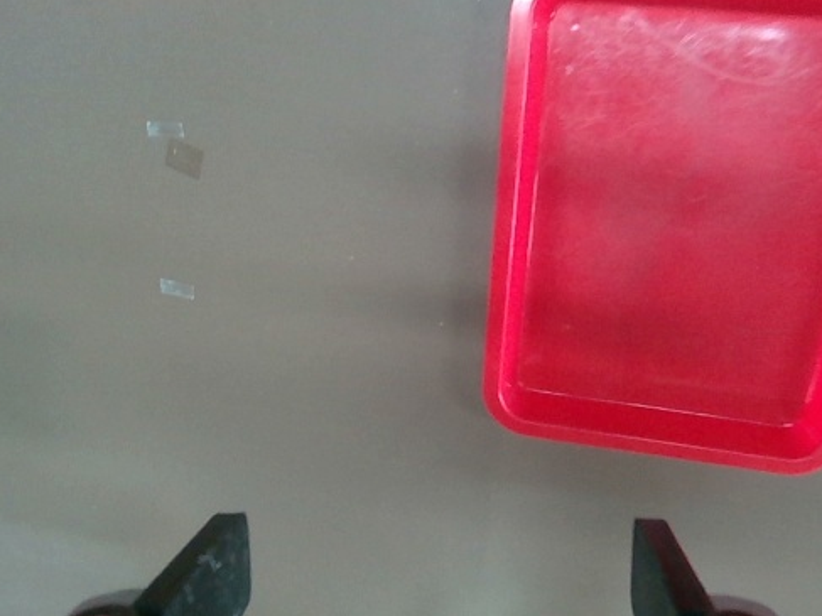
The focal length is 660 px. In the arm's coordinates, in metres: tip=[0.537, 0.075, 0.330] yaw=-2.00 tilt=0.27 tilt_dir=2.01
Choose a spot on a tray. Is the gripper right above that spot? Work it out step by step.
Tray: pixel (724, 127)
Going straight down, the gripper lands at: (549, 234)
Gap right in the picture ~ 0.115 m
Gap up in the picture ~ 0.077 m
Picture right, in the arm's axes = (cos(yaw), sin(yaw)) = (cos(-2.00), sin(-2.00)) = (-0.416, -0.909)
Picture up, in the arm's axes = (-sin(yaw), cos(yaw)) = (0.909, -0.416)
Move = gap right * picture right + gap up * picture up = 0.115 * (-0.416, -0.909) + 0.077 * (0.909, -0.416) = (0.022, -0.137) m
Goal = tip + move = (0.537, 0.075) + (0.022, -0.137) = (0.559, -0.062) m
Distance to move = sqrt(0.022**2 + (-0.137)**2) = 0.139 m
Lined up (within 0.02 m)? 0.139 >= 0.02, so no
